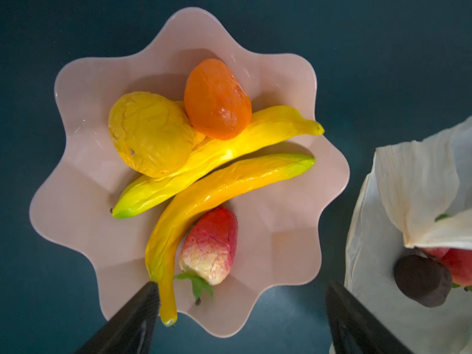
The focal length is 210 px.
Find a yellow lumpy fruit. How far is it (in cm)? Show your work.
Pixel: (155, 137)
Edge pixels: (125, 163), (175, 102)
Size in the image = √((175 − 125)² + (163 − 102)²) = 79 px
Actual size ≈ 5.8 cm
Depth = focal length × actual size / size in the image = 210 × 5.8 / 79 = 15.4 cm
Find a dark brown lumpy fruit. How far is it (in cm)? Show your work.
Pixel: (422, 277)
Edge pixels: (411, 298), (432, 259)
Size in the image = √((432 − 411)² + (298 − 259)²) = 44 px
Actual size ≈ 5.7 cm
Depth = focal length × actual size / size in the image = 210 × 5.7 / 44 = 27.2 cm
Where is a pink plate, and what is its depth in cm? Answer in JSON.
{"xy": [279, 211], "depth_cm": 23.0}
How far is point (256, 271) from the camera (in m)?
0.218
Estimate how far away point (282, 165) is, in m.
0.196
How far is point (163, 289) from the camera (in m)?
0.175
